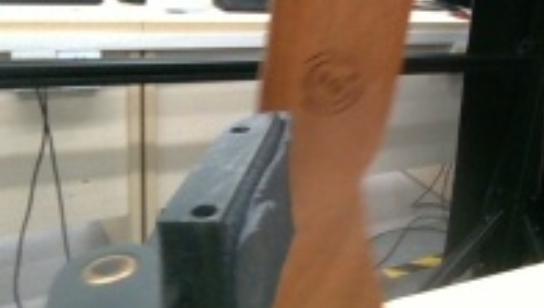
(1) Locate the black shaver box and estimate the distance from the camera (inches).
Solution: I can't spot any black shaver box.
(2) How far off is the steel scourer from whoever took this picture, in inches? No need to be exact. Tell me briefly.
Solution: I don't see a steel scourer.
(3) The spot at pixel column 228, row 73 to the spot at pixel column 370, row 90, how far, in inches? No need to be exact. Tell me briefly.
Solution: Approximately 37 inches.
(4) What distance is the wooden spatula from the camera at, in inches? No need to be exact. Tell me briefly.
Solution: Around 6 inches.
